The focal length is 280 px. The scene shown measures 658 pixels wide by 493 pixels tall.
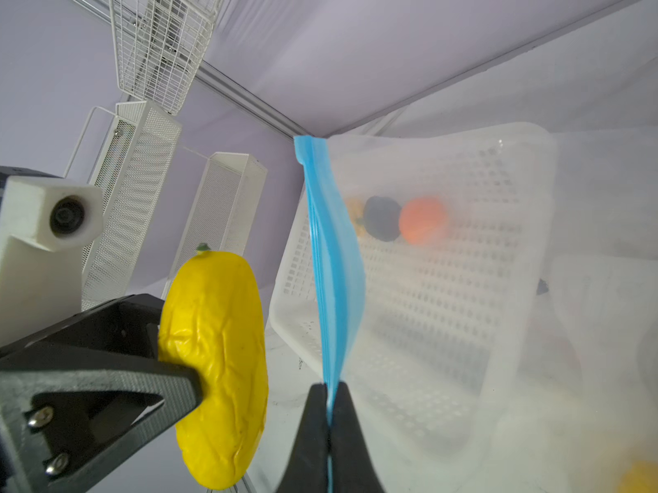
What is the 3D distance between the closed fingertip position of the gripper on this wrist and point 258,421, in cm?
6.2

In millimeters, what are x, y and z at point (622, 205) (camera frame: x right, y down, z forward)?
(253, -33, 241)

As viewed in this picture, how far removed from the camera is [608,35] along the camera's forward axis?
27.9cm

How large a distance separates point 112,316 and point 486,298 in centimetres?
33.1

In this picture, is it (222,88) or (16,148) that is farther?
(222,88)

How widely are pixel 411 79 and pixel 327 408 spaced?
52.0cm

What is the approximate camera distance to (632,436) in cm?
20.6

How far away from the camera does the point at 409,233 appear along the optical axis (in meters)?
0.404

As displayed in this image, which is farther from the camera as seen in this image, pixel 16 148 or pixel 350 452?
pixel 16 148

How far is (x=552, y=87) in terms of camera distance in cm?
30.8

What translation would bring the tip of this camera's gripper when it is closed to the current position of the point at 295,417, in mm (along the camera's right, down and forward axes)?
(-59, 237, 404)

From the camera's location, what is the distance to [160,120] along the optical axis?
17.31 inches

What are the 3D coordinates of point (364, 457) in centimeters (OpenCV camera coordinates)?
(0.8, 4.5, 6.5)

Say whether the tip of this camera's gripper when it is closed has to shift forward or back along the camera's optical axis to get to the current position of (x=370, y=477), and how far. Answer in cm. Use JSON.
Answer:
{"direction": "back", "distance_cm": 3.6}

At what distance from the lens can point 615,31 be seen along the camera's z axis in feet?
0.904

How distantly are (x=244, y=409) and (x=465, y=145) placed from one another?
26.4 centimetres

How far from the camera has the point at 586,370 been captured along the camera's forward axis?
23.2cm

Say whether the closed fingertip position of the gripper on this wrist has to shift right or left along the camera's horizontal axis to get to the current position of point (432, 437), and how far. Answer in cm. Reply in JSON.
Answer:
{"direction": "right", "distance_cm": 8.7}

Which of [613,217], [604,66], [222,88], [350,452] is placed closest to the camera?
[350,452]

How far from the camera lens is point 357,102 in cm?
56.8

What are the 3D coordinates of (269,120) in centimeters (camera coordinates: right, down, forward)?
(-15.1, -30.2, 69.4)

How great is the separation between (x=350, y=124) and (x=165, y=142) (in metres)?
0.390

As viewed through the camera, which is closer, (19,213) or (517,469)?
(19,213)

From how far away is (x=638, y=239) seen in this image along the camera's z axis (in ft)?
0.748

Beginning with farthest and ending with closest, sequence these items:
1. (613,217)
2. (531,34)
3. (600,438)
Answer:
(531,34)
(613,217)
(600,438)

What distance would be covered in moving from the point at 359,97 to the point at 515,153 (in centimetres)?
39.5

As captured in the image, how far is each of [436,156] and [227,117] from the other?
54.6 centimetres
